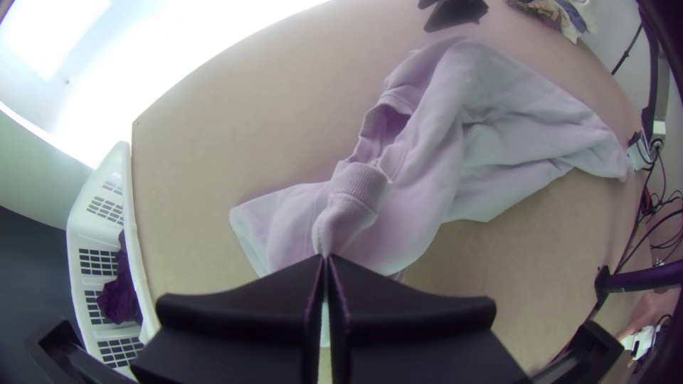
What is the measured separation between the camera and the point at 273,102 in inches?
13.44

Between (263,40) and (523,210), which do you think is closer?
(523,210)

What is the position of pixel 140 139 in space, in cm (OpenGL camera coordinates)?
(-38.3, 11.9, -39.7)

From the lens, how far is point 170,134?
1.229 ft

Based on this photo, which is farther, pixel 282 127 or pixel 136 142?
pixel 136 142

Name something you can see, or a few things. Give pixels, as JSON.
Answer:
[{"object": "ribbed band", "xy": [358, 186]}]

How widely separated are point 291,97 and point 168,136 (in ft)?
0.789

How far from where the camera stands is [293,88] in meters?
0.343

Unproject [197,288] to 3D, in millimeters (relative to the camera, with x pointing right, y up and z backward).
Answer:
(-167, -121, -278)

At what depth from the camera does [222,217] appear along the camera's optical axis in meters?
0.301

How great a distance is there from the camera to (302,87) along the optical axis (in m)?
0.340

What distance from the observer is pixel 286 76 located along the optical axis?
35.4 cm

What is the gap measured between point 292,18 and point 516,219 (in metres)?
0.533

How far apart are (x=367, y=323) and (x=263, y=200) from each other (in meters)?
0.263

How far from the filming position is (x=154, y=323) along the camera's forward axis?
256 mm

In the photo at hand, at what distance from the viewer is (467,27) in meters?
0.330

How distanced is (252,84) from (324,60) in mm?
126

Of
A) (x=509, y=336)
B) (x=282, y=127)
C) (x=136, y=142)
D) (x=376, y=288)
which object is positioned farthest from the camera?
(x=136, y=142)
